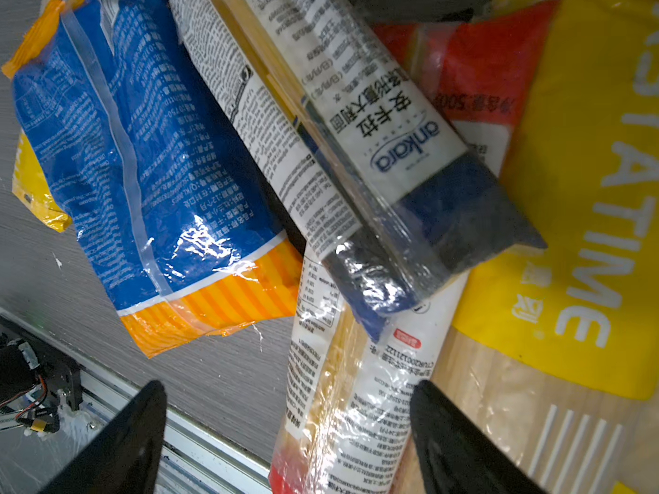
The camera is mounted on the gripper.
Operator: How far apart sideways are the gripper tips and the yellow pack located at (616, 175), and in what direction? (Unit: centimeters) Use a full sentence.
Robot: The side offset from the fingertips to the yellow pack located at (616, 175) works out to 11.6 cm right.
Operator: Question for the scene: gripper goes 8.2 cm ahead in its facing direction — is the red-ended pack located at (347, 394) still beyond it? True or false?
Robot: False
Operator: How much lateral travel brings the tool tip in line with the blue-ended spaghetti pack located at (372, 126)? (Unit: centimeters) Use a full sentence.
Robot: For the fingers to line up with the blue-ended spaghetti pack located at (372, 126), the hand should shift 3.3 cm right.
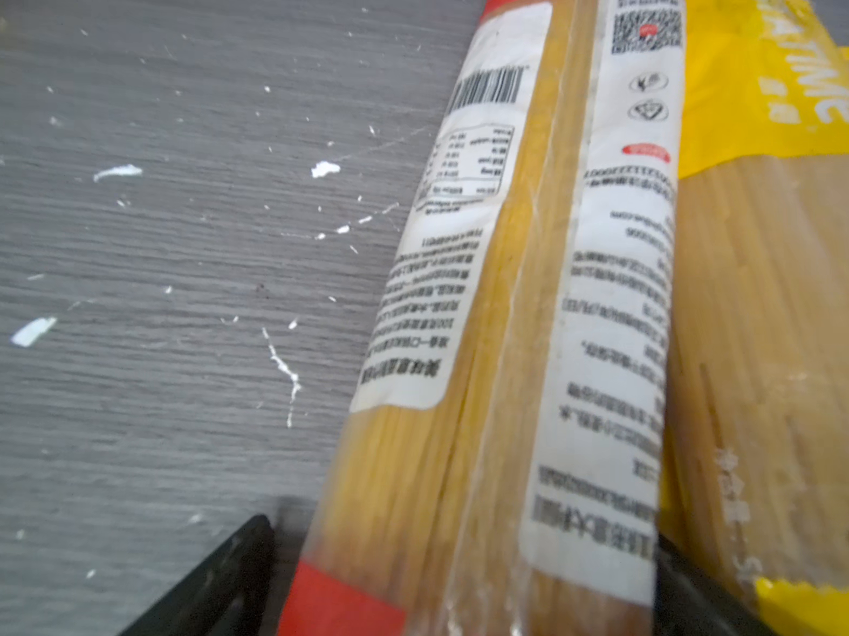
Operator: How far apart sideways are the gripper tips and the red-ended spaghetti pack located at (485, 334), and in what direction? (Unit: centimeters) Use a full sentence.
Robot: The side offset from the fingertips to the red-ended spaghetti pack located at (485, 334) works out to 0.9 cm right.
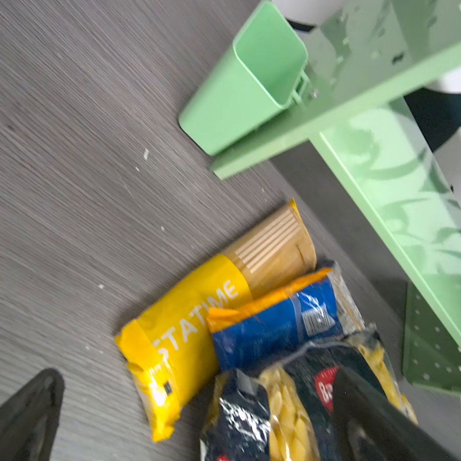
Operator: How far apart sideways are the gripper tips and the blue-orange bag located at (267, 333), and in what direction? (Unit: centimeters) Use a full sentence.
Robot: The side offset from the fingertips to the blue-orange bag located at (267, 333) works out to 7.0 cm right.
